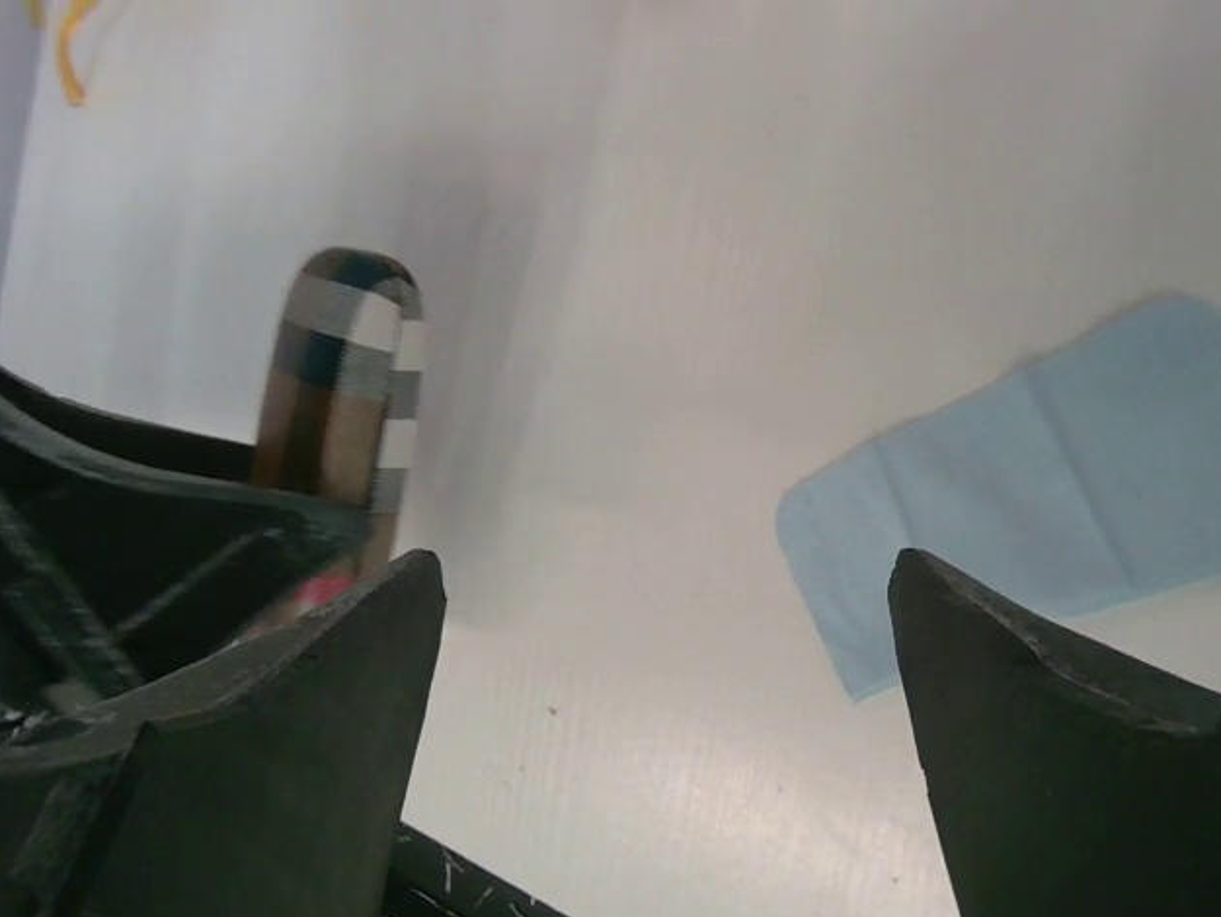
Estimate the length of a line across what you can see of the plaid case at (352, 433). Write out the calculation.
Actual size ≈ 5.0 cm
Opposite edges: (259, 419), (412, 443)
Apparent size = √((412 − 259)² + (443 − 419)²) = 155 px
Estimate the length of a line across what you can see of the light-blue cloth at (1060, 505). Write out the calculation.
Actual size ≈ 6.7 cm
Opposite edges: (1013, 372), (1097, 610)
Apparent size = √((1097 − 1013)² + (610 − 372)²) = 252 px
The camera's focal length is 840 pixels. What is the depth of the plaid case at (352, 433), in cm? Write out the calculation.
Distance = focal length × actual size ÷ apparent size = 840 × 5.0 ÷ 155 = 27.1 cm
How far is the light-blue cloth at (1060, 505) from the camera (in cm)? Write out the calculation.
Distance = focal length × actual size ÷ apparent size = 840 × 6.7 ÷ 252 = 22.3 cm
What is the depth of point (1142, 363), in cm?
21.6
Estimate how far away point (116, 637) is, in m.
0.218
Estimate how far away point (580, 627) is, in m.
0.307
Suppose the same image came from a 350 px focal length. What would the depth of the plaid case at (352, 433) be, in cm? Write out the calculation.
Distance = focal length × actual size ÷ apparent size = 350 × 5.0 ÷ 155 = 11.3 cm
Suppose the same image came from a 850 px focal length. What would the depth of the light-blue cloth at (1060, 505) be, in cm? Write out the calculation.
Distance = focal length × actual size ÷ apparent size = 850 × 6.7 ÷ 252 = 22.6 cm
